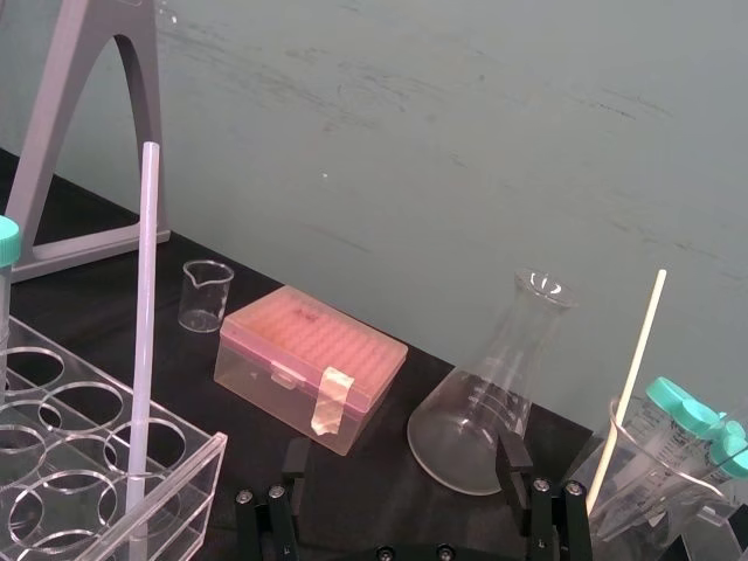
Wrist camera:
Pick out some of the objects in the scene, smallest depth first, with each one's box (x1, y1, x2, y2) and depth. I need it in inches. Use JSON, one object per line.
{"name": "white plastic rod", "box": [586, 269, 666, 515], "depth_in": 10.9}
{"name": "pink pipette tip box", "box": [214, 286, 407, 455], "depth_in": 12.0}
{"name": "glass Erlenmeyer flask", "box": [408, 269, 575, 496], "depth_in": 12.2}
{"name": "gray plastic stand", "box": [6, 0, 161, 282], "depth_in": 12.6}
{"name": "small glass beaker", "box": [178, 259, 234, 333], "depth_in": 15.3}

